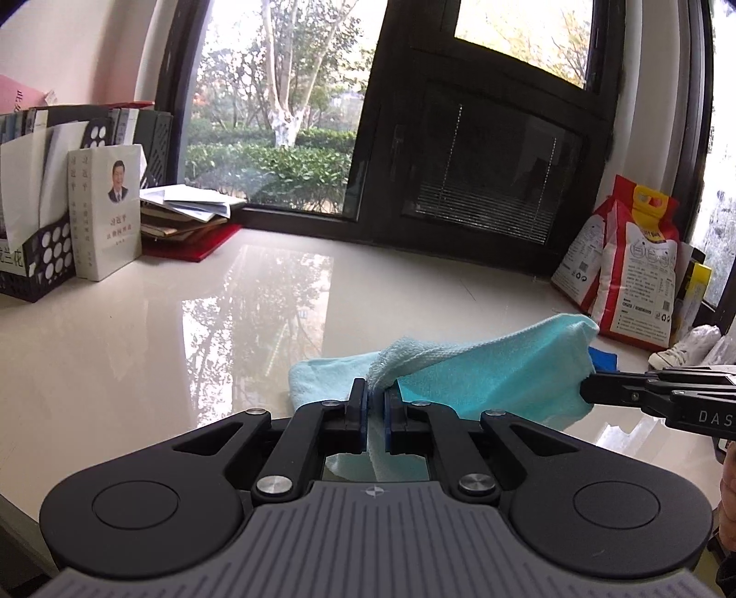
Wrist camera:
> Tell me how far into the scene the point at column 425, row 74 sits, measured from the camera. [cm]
approx. 76.6 cm
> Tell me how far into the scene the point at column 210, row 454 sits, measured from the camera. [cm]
approx. 7.4 cm
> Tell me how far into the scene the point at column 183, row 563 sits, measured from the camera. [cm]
approx. 3.6 cm
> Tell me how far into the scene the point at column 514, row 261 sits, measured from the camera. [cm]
approx. 101.5 cm
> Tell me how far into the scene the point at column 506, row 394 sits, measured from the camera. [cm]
approx. 18.2 cm
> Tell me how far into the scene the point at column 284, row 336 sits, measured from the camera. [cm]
approx. 46.2 cm
